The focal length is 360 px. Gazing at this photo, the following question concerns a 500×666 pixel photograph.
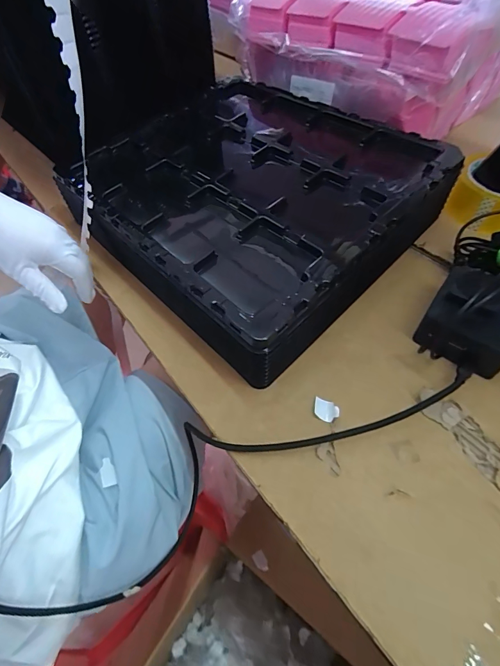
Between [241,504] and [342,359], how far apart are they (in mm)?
740

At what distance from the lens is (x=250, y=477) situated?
321 millimetres

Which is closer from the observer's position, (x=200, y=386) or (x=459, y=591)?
(x=459, y=591)

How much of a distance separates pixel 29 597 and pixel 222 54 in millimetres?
1064

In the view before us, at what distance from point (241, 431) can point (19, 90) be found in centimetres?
58.7

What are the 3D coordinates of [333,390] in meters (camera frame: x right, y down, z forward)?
(0.074, 0.049, 0.356)

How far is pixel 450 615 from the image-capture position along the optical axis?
0.926 feet

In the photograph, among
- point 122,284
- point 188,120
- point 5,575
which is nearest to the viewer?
point 5,575

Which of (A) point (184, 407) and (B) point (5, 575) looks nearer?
(B) point (5, 575)

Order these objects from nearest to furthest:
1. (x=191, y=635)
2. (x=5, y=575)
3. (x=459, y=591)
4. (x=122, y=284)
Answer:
(x=459, y=591) → (x=5, y=575) → (x=122, y=284) → (x=191, y=635)

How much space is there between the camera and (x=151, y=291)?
1.366ft

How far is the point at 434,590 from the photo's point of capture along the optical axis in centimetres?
28.7

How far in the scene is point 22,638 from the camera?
0.353 metres

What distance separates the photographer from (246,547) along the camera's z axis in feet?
2.077

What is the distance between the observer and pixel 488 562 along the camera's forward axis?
0.296 m

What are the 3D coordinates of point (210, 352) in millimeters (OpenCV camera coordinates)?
(-43, 16, 376)

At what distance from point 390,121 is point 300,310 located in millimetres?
353

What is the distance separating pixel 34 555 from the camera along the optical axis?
341mm

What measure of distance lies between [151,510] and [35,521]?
0.382 feet

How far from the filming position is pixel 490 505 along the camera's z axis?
1.035ft

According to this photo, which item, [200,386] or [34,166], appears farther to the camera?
[34,166]

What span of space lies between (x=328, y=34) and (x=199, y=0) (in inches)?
12.93

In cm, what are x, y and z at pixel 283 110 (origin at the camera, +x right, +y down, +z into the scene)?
(4.9, -34.7, 52.3)
